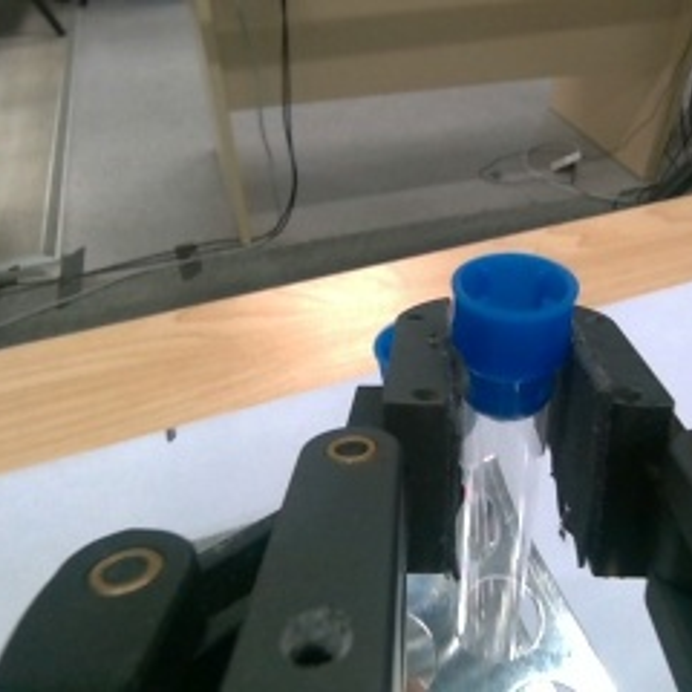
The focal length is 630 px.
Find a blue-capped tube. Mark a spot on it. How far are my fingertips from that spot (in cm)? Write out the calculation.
Where the fingertips would meet: pixel (490, 356), depth ≈ 11.2 cm
Blue-capped tube: pixel (514, 289), depth ≈ 10.2 cm
Forward = object depth − fingertip depth = 10.2 − 11.2 = -1.0 cm
Right of the fingertips ≈ 0.3 cm
Down from the fingertips ≈ -1.1 cm
Distance = √(forward² + right² + down²) = √((-1.0)² + 0.3² + (-1.1)²) = 1.5 cm
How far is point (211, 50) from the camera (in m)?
1.23
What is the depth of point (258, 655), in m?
0.05
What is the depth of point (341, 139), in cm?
198.6
